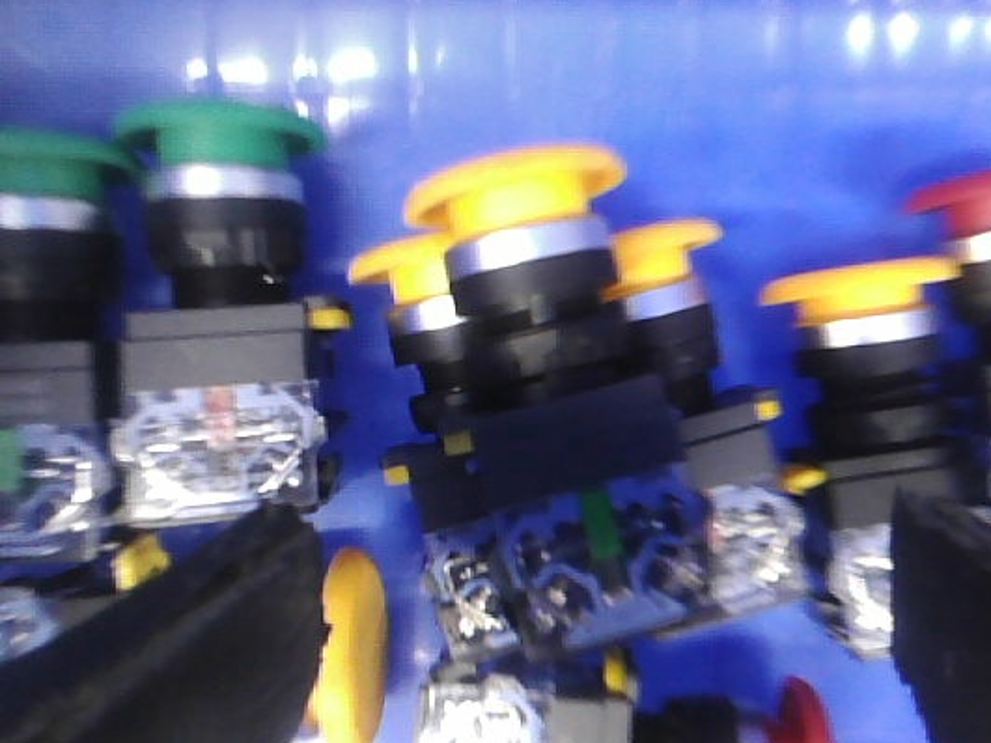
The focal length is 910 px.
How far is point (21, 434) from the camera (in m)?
0.161
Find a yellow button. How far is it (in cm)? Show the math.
Position in the image: (536, 183)
Edges: (406, 212), (623, 165)
Apparent size = sqrt((623 - 406)^2 + (212 - 165)^2) = 222 px
Actual size ≈ 3.7 cm
Depth = focal length * actual size / apparent size = 910 * 3.7 / 222 = 15.2 cm
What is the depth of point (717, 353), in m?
0.179
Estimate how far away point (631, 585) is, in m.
0.145
